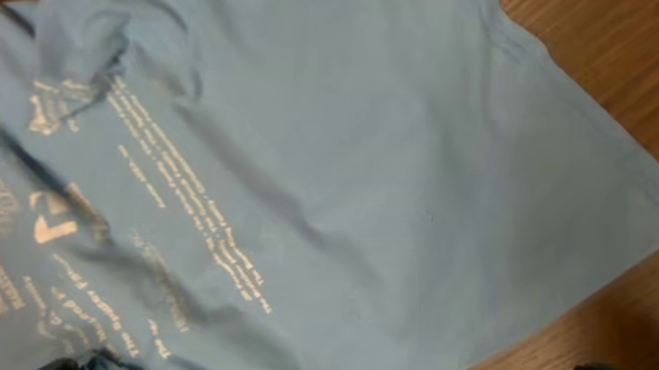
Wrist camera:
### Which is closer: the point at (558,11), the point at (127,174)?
point at (558,11)

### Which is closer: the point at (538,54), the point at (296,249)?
point at (538,54)

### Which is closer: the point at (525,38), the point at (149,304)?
point at (525,38)

